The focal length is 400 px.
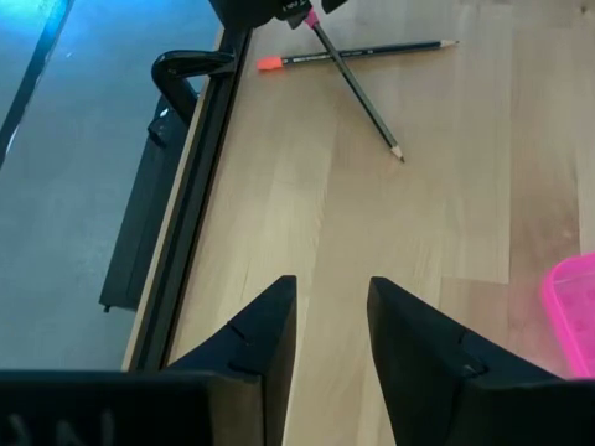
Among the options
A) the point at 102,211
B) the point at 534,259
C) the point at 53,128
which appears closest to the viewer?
the point at 534,259

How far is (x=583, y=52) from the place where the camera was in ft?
1.108

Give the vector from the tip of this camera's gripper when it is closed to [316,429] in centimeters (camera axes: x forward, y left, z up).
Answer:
(16.3, -0.3, -12.1)

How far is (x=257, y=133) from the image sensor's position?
36.0cm

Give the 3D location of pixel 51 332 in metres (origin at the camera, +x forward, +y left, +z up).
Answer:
(1.244, 0.772, -0.344)

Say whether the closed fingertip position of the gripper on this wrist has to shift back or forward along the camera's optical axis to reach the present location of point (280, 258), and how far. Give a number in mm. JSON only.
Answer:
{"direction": "forward", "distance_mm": 208}

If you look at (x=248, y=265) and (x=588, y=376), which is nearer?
(x=588, y=376)

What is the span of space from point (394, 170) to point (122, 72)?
1.554 metres

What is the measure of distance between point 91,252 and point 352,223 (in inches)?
48.82

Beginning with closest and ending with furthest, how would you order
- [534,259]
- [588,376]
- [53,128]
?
[588,376] < [534,259] < [53,128]

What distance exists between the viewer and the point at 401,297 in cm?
8.8

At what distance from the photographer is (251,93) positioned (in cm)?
37.6

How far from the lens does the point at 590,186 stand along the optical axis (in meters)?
0.299

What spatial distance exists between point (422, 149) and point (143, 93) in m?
1.433

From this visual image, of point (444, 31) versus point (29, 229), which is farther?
point (29, 229)

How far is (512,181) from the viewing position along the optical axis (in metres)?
0.310

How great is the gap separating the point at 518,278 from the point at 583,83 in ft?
0.583

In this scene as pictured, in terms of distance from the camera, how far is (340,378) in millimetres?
281

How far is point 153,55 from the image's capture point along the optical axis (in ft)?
5.161

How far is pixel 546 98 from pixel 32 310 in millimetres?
1472

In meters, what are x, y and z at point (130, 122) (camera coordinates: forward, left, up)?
(1.478, 0.615, 0.372)

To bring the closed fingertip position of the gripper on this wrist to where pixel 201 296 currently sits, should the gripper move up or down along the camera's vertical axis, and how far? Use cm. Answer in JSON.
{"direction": "down", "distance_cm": 3.8}

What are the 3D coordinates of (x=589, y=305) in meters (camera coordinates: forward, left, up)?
(0.268, -0.197, -0.056)

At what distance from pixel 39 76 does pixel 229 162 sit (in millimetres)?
1699

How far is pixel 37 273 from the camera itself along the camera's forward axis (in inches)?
51.98

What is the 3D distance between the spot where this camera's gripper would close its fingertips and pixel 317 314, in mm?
195

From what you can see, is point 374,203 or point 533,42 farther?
point 533,42
